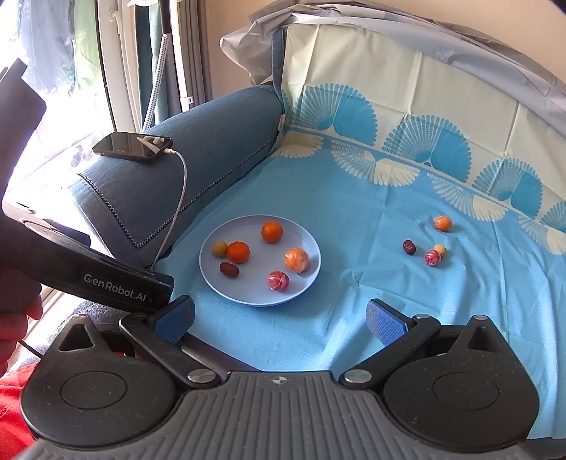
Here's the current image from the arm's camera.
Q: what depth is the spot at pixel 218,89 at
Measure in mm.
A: I'd say 1066 mm.
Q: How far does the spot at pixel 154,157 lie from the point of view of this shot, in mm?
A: That's 406 mm.
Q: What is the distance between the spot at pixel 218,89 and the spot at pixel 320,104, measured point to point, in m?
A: Somewhere around 0.609 m.
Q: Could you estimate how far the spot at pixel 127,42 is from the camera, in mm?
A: Estimated at 755 mm.
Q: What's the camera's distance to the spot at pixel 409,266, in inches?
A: Close to 17.8 in.
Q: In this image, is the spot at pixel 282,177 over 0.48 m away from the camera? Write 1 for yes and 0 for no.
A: 1
